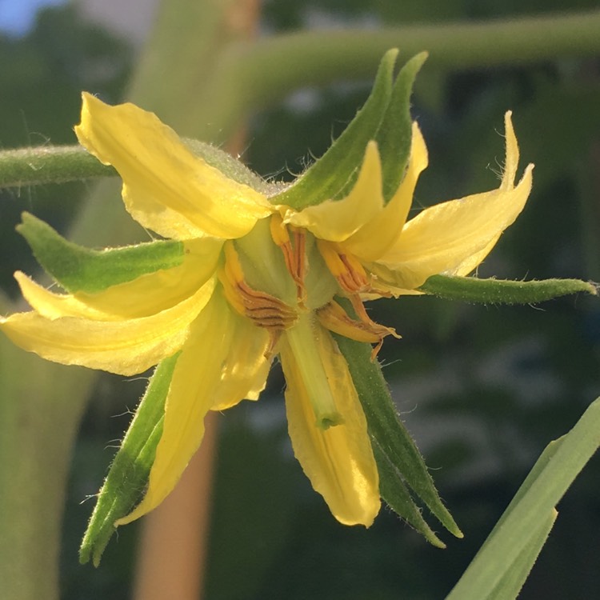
What's the depth of the sunlit petal at (189, 401) in this frame? Answer: approximately 66 millimeters
If I'm looking through this camera, how far away is the spot at (370, 454)? Answer: approximately 67 millimeters
If I'm looking through this camera, how far away is the spot at (399, 102)? Answer: approximately 60 millimeters
Give an estimate of the distance between the sunlit petal at (189, 401) and the narrow green sepal at (129, 466). Answer: approximately 4 millimeters
I'd like the distance from the camera to the narrow green sepal at (129, 466). Answer: approximately 66 millimeters
